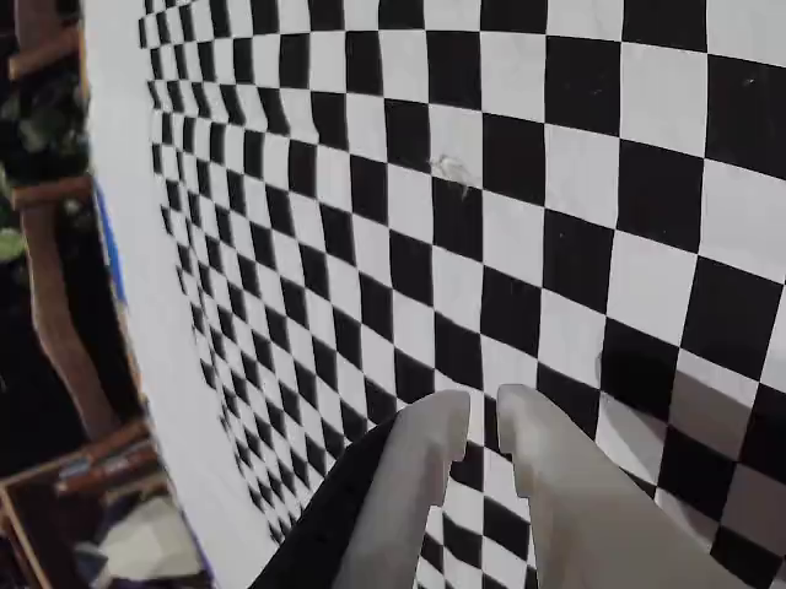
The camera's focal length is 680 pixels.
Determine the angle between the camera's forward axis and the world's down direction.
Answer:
58 deg
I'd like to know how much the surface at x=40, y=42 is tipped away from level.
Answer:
80 deg
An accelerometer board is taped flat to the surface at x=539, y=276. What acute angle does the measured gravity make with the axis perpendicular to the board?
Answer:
1 deg
